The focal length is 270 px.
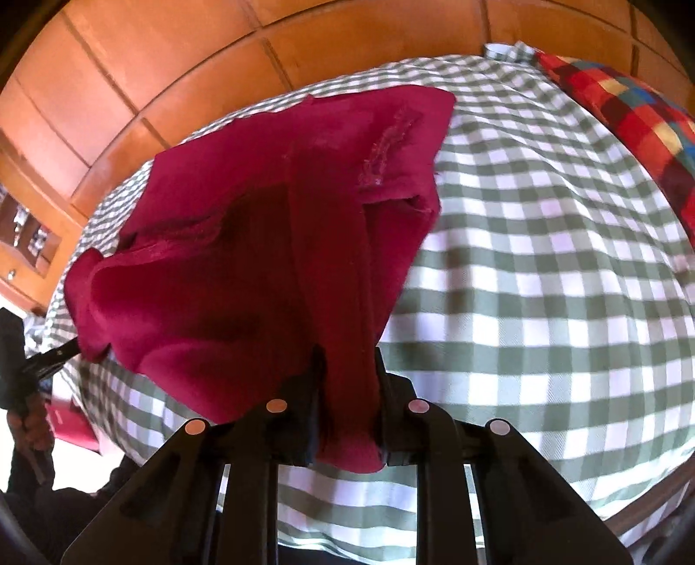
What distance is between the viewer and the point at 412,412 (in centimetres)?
7.5

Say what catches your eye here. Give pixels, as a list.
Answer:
- magenta garment (261, 217)

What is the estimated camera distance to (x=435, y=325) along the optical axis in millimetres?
132

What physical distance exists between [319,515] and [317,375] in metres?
0.09

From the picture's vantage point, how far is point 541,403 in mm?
97

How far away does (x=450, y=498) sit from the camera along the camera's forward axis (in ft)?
0.14

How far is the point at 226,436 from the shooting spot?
6.7 centimetres

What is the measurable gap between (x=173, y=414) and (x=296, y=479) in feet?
0.35

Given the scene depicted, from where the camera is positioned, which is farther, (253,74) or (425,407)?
(253,74)

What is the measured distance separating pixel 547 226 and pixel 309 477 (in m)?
0.20

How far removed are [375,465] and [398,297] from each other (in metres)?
0.09

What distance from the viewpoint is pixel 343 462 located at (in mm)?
92

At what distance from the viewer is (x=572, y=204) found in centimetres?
13.1

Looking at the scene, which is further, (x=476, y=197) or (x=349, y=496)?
(x=476, y=197)

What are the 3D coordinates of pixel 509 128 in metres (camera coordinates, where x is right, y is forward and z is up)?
(0.151, 0.186, 0.155)

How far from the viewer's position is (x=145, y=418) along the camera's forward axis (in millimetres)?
156

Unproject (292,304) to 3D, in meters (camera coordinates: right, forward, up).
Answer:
(-0.028, 0.131, -0.006)

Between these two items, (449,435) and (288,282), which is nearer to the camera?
(449,435)
